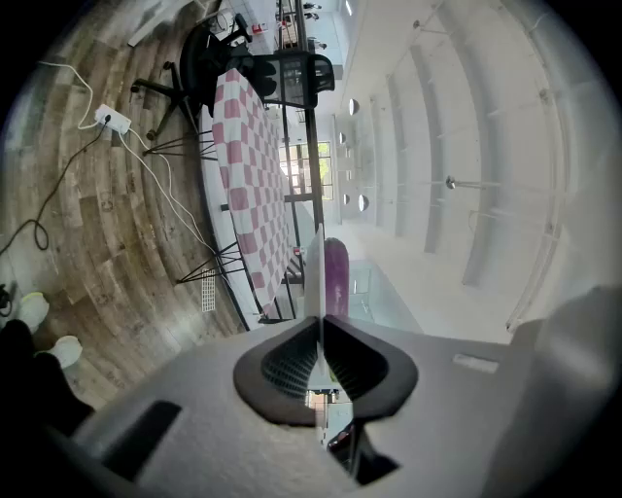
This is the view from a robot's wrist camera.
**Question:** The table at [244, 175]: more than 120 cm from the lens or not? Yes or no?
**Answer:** no

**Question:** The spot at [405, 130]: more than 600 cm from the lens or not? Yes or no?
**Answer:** no

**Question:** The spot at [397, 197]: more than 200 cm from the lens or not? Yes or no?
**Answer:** yes

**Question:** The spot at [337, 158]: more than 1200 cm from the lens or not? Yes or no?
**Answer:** no

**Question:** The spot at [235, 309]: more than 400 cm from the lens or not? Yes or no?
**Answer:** no

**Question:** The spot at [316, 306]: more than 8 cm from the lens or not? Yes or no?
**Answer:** yes

